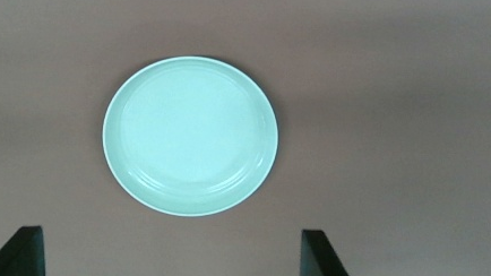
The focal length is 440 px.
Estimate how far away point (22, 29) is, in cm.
48.4
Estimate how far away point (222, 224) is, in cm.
55.9
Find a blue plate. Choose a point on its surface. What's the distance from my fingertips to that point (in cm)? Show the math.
Where the fingertips would meet: at (176, 239), depth ≈ 16.4 cm
Blue plate: at (191, 129), depth ≈ 51.5 cm
Ahead = object depth − fingertip depth = 51.5 − 16.4 = 35.1 cm
Right of the fingertips ≈ -0.5 cm
Down from the fingertips ≈ -0.1 cm
Distance = √(ahead² + right² + down²) = √(35.1² + (-0.5)² + (-0.1)²) = 35.1 cm
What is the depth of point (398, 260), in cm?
57.4
